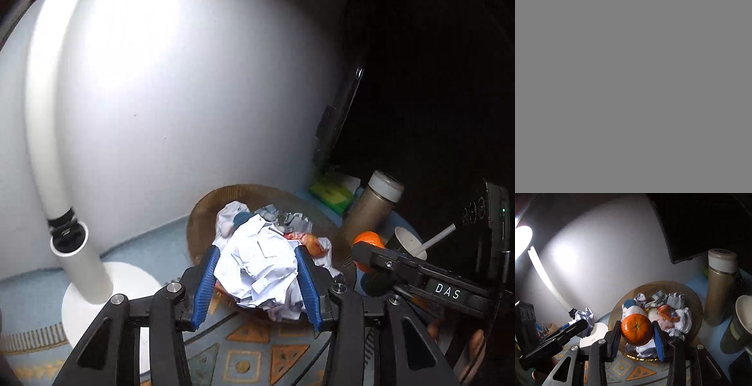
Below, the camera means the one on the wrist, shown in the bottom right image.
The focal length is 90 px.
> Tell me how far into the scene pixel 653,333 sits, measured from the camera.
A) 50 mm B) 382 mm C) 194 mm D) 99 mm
D)
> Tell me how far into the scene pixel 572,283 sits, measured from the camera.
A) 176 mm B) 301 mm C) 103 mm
B)
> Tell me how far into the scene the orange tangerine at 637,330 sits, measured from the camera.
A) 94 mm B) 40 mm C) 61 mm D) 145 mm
A)
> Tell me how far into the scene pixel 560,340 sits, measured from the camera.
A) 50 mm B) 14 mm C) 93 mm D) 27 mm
C)
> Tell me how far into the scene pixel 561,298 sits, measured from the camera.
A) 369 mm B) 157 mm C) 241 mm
C)
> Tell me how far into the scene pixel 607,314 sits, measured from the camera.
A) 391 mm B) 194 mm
A)
